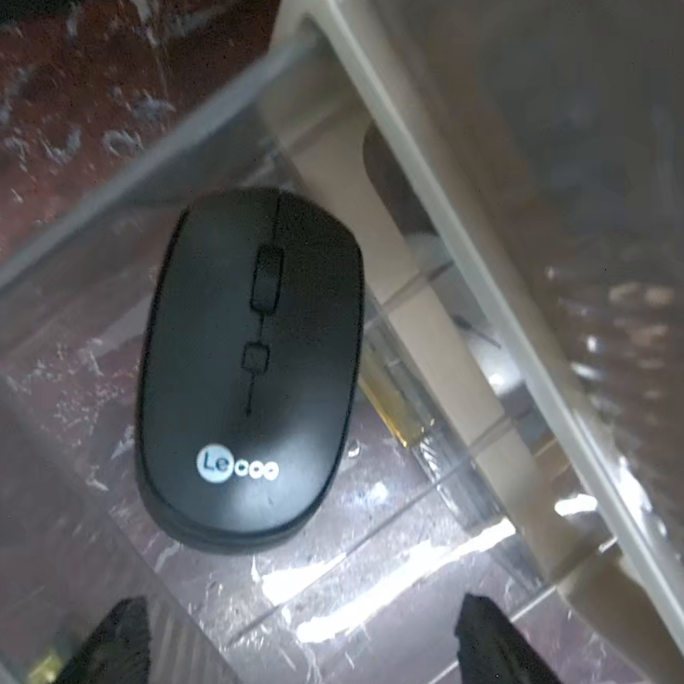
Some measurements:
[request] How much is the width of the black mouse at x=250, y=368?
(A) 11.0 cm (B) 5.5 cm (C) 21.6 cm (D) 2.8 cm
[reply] (B)
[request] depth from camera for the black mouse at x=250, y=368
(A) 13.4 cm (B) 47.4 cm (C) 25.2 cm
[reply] (A)
